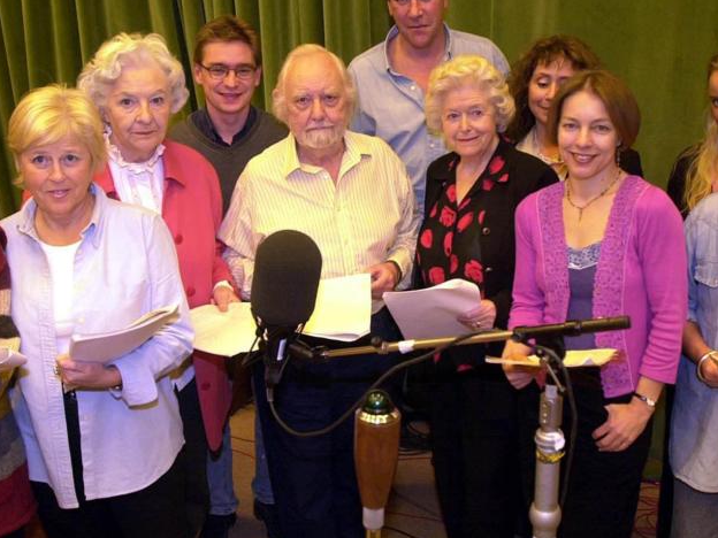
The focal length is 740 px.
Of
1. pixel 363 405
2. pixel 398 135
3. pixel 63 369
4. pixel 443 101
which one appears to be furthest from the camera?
pixel 398 135

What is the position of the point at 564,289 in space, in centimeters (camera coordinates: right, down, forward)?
(50, 5, 182)

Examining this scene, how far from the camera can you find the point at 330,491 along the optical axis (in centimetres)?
232

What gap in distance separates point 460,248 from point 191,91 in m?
2.28

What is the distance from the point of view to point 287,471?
7.52ft

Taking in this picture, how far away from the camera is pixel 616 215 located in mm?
1772

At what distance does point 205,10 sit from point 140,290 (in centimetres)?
242

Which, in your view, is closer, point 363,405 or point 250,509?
point 363,405

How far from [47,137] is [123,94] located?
46 cm

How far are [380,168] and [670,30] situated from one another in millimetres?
1517

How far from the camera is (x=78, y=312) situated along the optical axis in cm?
168

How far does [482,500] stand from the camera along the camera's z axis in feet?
6.96

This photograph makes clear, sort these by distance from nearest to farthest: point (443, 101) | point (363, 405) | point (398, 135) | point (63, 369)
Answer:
point (363, 405), point (63, 369), point (443, 101), point (398, 135)

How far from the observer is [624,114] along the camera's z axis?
1760 mm

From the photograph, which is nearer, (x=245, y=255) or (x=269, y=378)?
(x=269, y=378)

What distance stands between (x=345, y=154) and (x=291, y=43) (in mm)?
1627

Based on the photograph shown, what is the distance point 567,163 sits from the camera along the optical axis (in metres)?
1.84

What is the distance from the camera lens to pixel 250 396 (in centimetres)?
390

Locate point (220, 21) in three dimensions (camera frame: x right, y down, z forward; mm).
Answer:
(-483, -862, 2551)

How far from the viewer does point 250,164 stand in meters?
2.24

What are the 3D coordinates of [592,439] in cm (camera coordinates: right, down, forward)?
(57, 42, 185)

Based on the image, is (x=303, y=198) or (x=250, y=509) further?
(x=250, y=509)

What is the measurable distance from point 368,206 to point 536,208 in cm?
51
